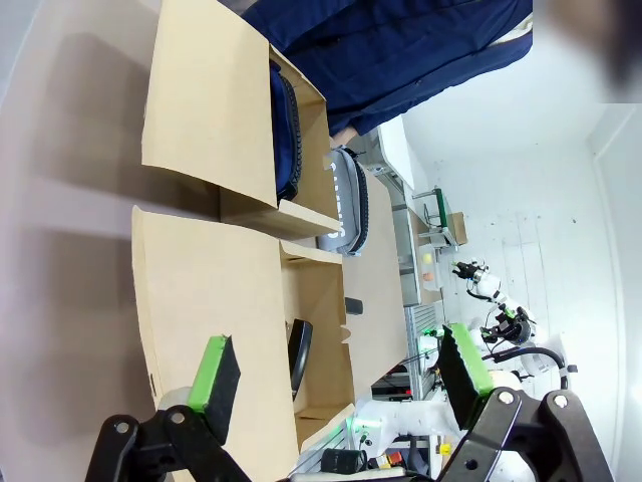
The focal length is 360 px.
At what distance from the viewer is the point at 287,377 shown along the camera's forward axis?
0.361 metres

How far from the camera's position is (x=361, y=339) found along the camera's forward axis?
31.72 inches

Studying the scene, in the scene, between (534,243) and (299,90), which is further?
(534,243)

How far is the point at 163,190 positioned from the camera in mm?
353

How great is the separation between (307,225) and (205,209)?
0.141m

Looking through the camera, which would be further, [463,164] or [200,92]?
[463,164]

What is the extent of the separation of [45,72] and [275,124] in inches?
12.30

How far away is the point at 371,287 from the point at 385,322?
5.17 inches

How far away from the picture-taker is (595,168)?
291.8 centimetres

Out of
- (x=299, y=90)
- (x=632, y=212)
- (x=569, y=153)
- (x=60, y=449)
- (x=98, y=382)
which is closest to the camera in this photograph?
(x=60, y=449)

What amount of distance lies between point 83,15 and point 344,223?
1.803 ft

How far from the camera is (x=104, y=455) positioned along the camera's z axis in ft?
0.234

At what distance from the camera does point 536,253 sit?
3.141 m

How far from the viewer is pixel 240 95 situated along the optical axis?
0.353 metres

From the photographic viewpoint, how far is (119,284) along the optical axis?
28.9 cm

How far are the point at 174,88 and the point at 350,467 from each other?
0.887 metres

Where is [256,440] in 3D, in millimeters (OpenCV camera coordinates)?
(-54, 163, 274)

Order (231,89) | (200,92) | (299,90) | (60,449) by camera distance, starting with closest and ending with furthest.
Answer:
(60,449)
(200,92)
(231,89)
(299,90)

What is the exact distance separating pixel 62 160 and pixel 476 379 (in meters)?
0.323

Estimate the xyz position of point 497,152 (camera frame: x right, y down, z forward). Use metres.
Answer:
(1.785, -0.954, 3.317)

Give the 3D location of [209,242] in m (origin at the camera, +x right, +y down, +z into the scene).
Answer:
(-0.088, -0.003, 0.278)

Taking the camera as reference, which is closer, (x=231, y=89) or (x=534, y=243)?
(x=231, y=89)

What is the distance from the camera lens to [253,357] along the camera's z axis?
0.302 meters
